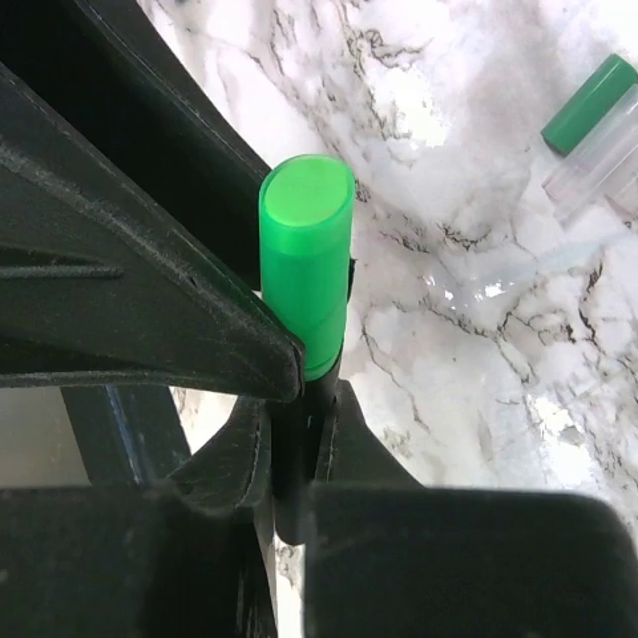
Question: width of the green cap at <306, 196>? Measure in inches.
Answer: 0.6

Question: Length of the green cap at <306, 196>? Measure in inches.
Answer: 1.6

